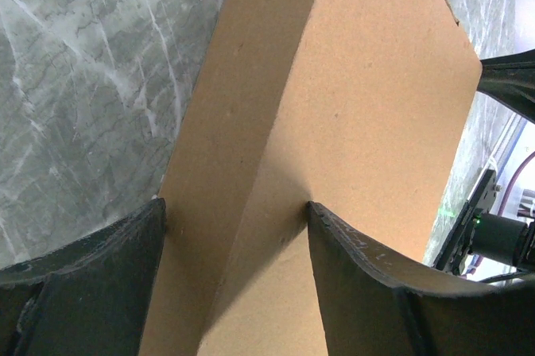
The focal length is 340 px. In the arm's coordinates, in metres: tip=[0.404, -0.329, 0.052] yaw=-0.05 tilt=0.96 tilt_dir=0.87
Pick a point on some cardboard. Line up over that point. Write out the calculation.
Cardboard: at (326, 115)
Spot straight below the gripper: (235, 207)
Gap right in the image ≈ 0.024 m
Gap up in the image ≈ 0.039 m
Image right, in the arm's axes = (cos(yaw), sin(yaw)) = (cos(-0.05), sin(-0.05)) = (0.999, -0.050)
Image up, in the arm's axes = (-sin(yaw), cos(yaw)) = (0.050, 0.999)
Move = gap right · image right + gap up · image up = 0.024 · (0.999, -0.050) + 0.039 · (0.050, 0.999) = (0.026, 0.038) m
New position = tip + move = (0.404, -0.329) + (0.026, 0.038) = (0.430, -0.291) m
Distance to move = √(0.026² + 0.038²) = 0.046 m
Lined up to begin with (within 0.02 m)? 0.046 ≥ 0.02, so no
